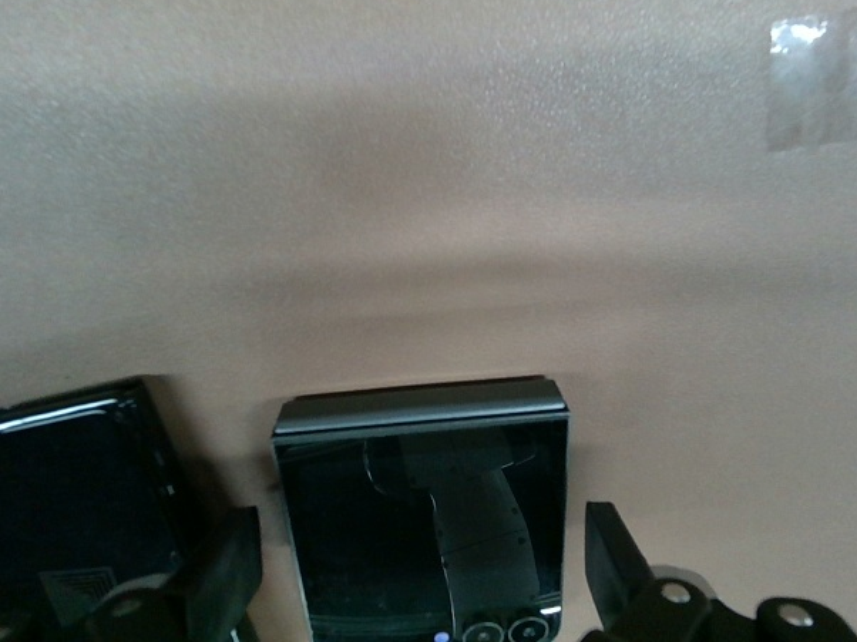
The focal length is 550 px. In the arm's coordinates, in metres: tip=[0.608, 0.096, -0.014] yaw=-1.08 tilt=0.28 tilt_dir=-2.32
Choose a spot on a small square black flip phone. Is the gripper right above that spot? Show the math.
Small square black flip phone: at (420, 507)
Spot straight below the gripper: (425, 515)
Error right in the picture ≈ -0.001 m
Error up in the picture ≈ 0.020 m
Picture right, in the arm's axes = (cos(yaw), sin(yaw)) = (cos(-1.08), sin(-1.08)) = (0.471, -0.882)
Picture up, in the arm's axes = (-sin(yaw), cos(yaw)) = (0.882, 0.471)
Move = error right · picture right + error up · picture up = -0.001 · (0.471, -0.882) + 0.020 · (0.882, 0.471) = (0.017, 0.010) m
New position = tip + move = (0.608, 0.096) + (0.017, 0.010) = (0.625, 0.106) m
Length of the move = √(0.017² + 0.010²) = 0.01972 m
Lined up (within 0.02 m)? 0.01972 < 0.02, so yes
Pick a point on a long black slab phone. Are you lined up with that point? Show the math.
Long black slab phone: at (80, 493)
Spot straight below the gripper: (425, 515)
Error right in the picture ≈ -0.084 m
Error up in the picture ≈ 0.028 m
Picture right, in the arm's axes = (cos(yaw), sin(yaw)) = (cos(-1.08), sin(-1.08)) = (0.471, -0.882)
Picture up, in the arm's axes = (-sin(yaw), cos(yaw)) = (0.882, 0.471)
Move = error right · picture right + error up · picture up = -0.084 · (0.471, -0.882) + 0.028 · (0.882, 0.471) = (-0.015, 0.087) m
New position = tip + move = (0.608, 0.096) + (-0.015, 0.087) = (0.593, 0.183) m
Length of the move = √((-0.015)² + 0.087²) = 0.088 m
Lined up (within 0.02 m)? 0.088 ≥ 0.02, so no
